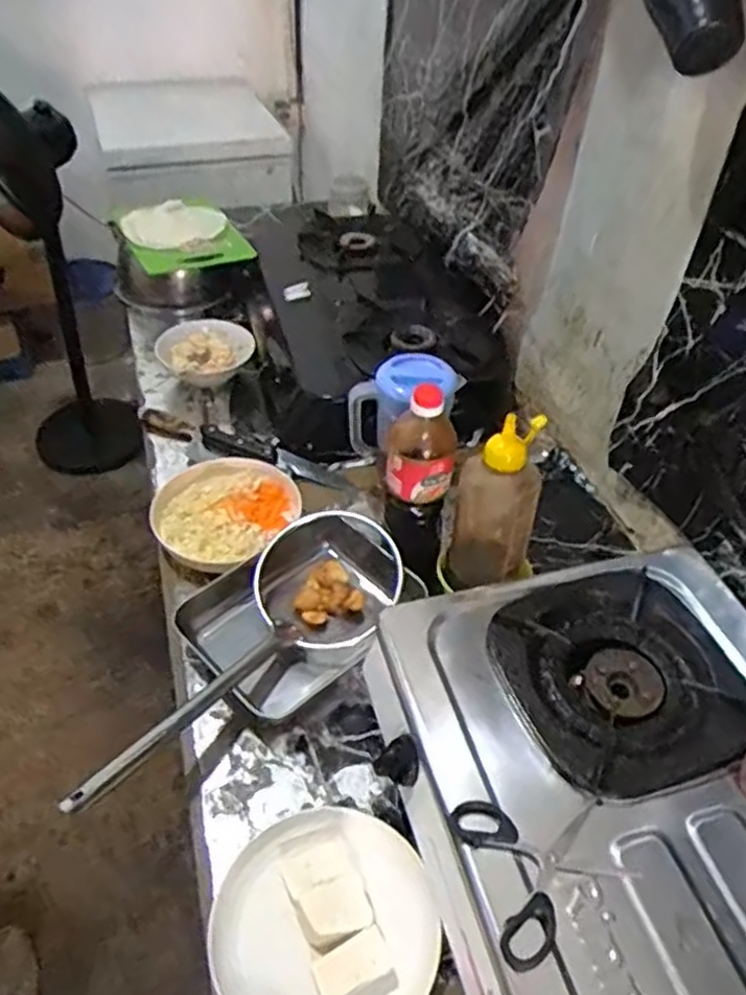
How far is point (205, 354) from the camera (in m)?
1.136
